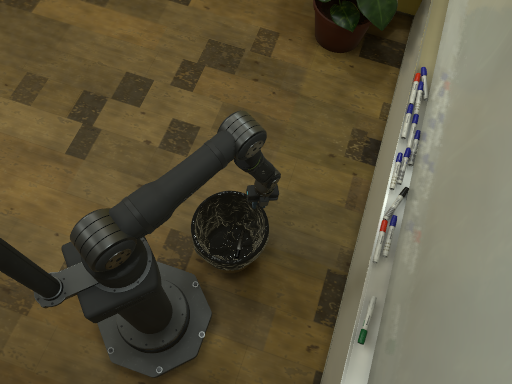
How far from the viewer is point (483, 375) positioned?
667 mm

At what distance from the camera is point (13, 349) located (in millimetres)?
1935

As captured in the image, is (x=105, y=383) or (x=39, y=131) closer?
(x=105, y=383)

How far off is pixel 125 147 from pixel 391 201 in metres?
1.424

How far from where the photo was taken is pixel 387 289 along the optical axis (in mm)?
1348

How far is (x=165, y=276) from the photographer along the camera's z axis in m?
2.050

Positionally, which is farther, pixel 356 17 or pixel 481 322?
pixel 356 17

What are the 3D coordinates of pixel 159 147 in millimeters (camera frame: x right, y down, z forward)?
(-489, -225, 2368)

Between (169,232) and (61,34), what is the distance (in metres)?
1.358

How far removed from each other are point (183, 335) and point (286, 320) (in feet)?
1.469

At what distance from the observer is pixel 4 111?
94.73 inches

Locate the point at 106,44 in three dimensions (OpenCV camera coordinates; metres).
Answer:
(-0.839, -0.827, 2.624)

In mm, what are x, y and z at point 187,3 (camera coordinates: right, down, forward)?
(-408, -1123, 2785)

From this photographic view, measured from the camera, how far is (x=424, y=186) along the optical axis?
4.304ft

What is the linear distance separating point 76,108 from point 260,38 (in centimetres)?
109.5

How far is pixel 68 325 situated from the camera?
78.19 inches

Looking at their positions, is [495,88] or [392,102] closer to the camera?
[495,88]

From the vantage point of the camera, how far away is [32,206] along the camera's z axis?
220.0 centimetres

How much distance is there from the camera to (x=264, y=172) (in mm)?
1436

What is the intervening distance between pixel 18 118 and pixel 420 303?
2.176m

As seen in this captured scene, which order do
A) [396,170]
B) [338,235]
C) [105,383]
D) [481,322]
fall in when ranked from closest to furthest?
[481,322] < [396,170] < [105,383] < [338,235]

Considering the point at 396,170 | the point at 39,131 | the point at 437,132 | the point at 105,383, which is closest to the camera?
the point at 437,132

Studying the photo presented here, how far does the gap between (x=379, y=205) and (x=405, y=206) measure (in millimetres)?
494
